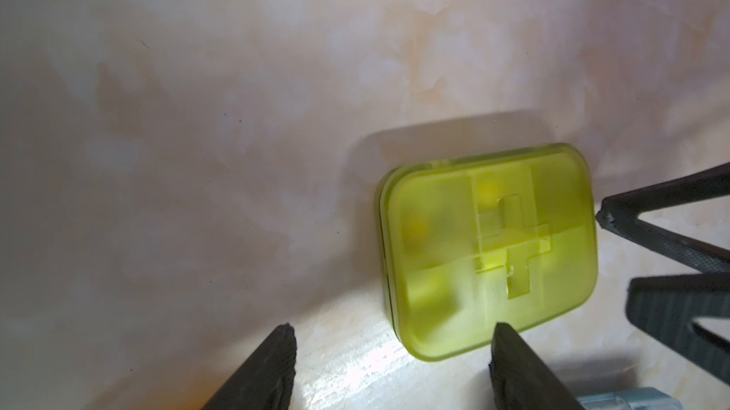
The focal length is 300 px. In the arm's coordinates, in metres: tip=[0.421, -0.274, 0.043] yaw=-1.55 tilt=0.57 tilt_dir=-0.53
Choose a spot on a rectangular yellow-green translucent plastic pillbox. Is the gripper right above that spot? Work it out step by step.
Rectangular yellow-green translucent plastic pillbox: pixel (488, 227)
Spot straight below the gripper: (365, 311)
Offset right in the image ≈ 0.046 m
Offset up in the image ≈ 0.033 m
Image right, in the arm's axes = (cos(yaw), sin(yaw)) = (cos(-1.55), sin(-1.55)) = (0.021, -1.000)
Image up, in the arm's axes = (-sin(yaw), cos(yaw)) = (1.000, 0.021)
Move = offset right · image right + offset up · image up = 0.046 · (0.021, -1.000) + 0.033 · (1.000, 0.021) = (0.034, -0.045) m
New position = tip + move = (0.421, -0.274) + (0.034, -0.045) = (0.455, -0.319) m
Distance to move = √(0.034² + (-0.045)²) = 0.056 m
Lined up (within 0.02 m)? 0.056 ≥ 0.02, so no
